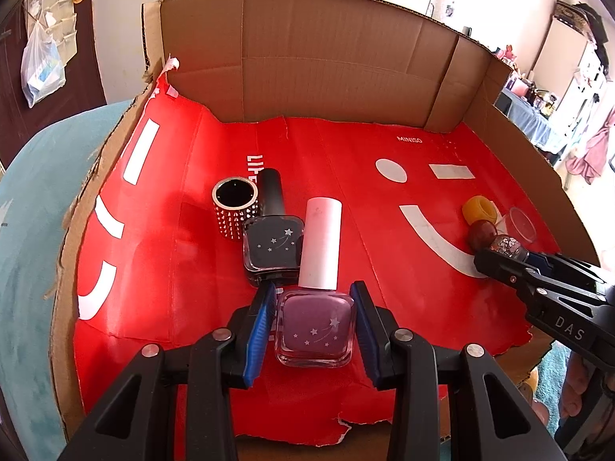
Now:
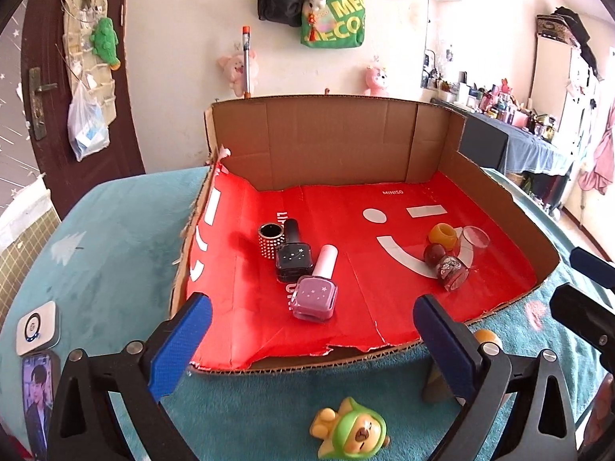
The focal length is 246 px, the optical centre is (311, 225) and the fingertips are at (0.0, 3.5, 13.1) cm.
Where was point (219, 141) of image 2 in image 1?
[167, 49]
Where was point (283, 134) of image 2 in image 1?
[266, 39]
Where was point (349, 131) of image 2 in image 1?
[364, 48]
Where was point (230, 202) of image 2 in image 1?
[173, 141]
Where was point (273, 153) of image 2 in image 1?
[248, 67]
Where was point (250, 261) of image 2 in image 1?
[199, 245]
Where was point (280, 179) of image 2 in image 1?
[256, 105]
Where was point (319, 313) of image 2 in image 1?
[326, 363]
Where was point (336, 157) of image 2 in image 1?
[341, 81]
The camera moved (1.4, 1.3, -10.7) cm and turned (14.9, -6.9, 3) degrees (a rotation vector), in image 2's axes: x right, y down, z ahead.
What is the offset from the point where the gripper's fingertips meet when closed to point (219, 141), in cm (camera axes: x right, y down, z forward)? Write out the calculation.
In image 1: (167, 49)
Lens distortion: too large to triangulate
Depth by eye ~ 29.4 cm
Right of the camera ~ -12.1 cm
Down from the camera ~ -11.1 cm
From the fingertips = (right, down, depth) - fingertips = (-12.1, -11.1, 29.4) - (0.0, 3.5, 13.1) = (-12.1, -14.6, 16.3) cm
Would the fingertips close on that exact spot? no
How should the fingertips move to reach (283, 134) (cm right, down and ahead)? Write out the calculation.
In image 1: (266, 39)
Lens distortion: too large to triangulate
Depth by eye ~ 30.5 cm
Right of the camera ~ -3.6 cm
Down from the camera ~ -12.0 cm
From the fingertips = (right, down, depth) - fingertips = (-3.6, -12.0, 30.5) - (0.0, 3.5, 13.1) = (-3.6, -15.5, 17.4) cm
Would the fingertips close on that exact spot? no
